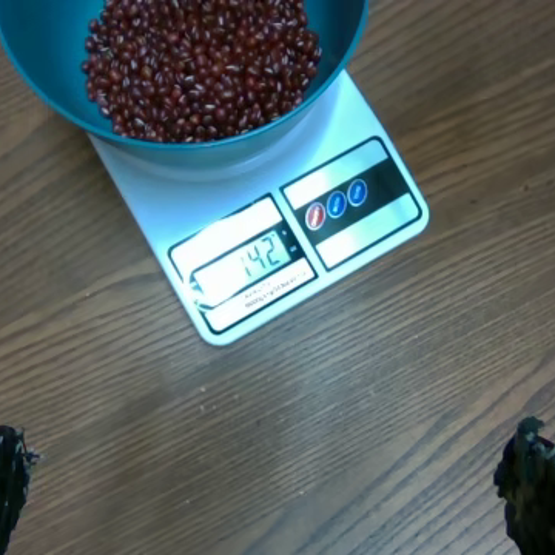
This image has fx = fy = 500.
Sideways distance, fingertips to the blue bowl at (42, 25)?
Left 113 millimetres
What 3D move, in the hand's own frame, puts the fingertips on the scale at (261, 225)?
Left 6 millimetres, down 27 millimetres and forward 200 millimetres
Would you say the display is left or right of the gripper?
Left
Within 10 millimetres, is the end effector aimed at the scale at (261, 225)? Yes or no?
No
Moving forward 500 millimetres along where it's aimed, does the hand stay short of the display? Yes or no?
No
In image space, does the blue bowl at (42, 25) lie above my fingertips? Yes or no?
Yes
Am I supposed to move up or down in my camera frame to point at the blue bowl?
Up
